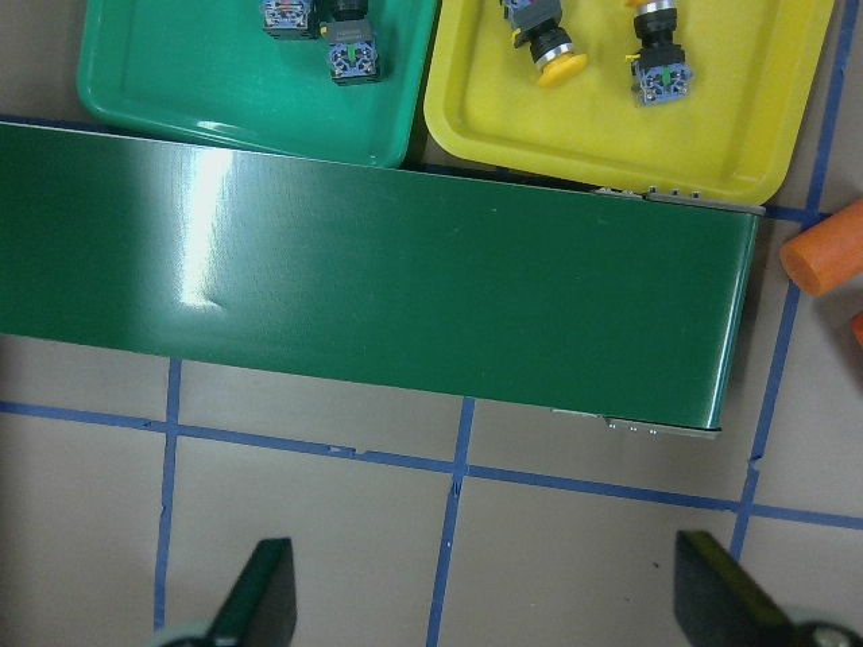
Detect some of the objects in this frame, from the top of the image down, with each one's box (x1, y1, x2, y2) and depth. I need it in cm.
- yellow plastic tray: [425, 0, 833, 204], 45.8 cm
- green plastic tray: [78, 0, 437, 167], 48.1 cm
- orange cylinder: [781, 199, 863, 297], 44.2 cm

